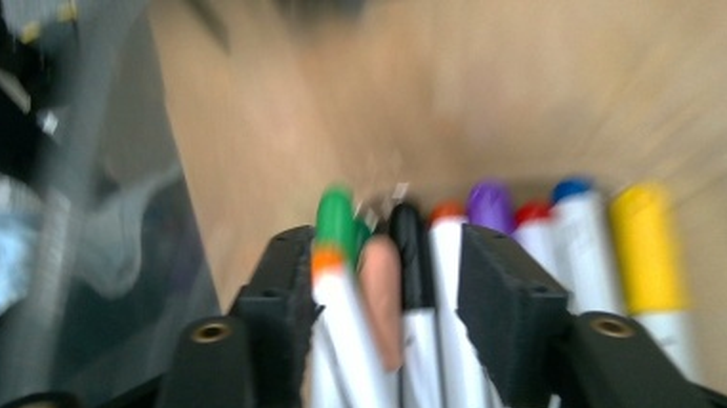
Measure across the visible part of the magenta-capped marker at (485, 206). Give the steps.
True size ≈ 1.7 cm
Edge pixels: (468, 206), (512, 206)
Apparent size = 512 − 468 = 44 px
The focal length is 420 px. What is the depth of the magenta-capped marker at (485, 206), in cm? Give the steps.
Depth = focal length × true size ÷ apparent size = 420 × 1.7 ÷ 44 = 16.2 cm
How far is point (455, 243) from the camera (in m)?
0.160
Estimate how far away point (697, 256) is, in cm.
15.5
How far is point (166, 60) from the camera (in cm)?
25.2
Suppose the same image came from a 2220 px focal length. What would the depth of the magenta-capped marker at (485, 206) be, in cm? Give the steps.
Depth = focal length × true size ÷ apparent size = 2220 × 1.7 ÷ 44 = 85.8 cm
